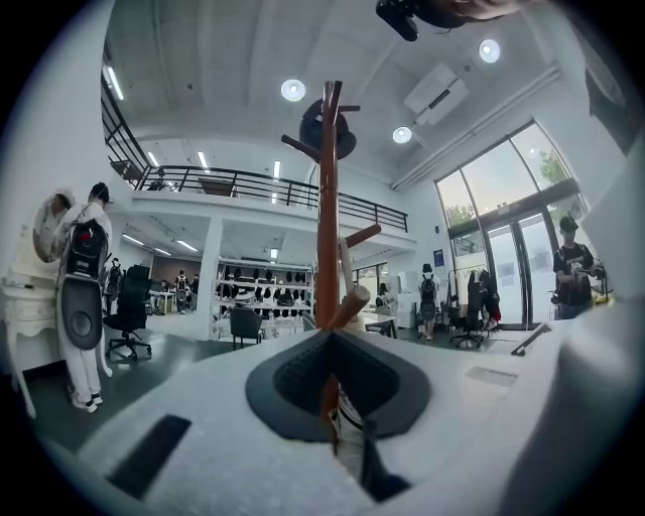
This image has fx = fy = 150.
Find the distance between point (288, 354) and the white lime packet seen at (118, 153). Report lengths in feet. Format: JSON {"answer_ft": null}
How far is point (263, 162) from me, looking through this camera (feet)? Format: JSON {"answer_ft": 13.3}
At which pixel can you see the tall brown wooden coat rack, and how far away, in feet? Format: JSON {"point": [328, 222], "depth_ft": 0.7}
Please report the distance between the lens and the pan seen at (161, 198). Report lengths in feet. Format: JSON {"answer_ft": null}
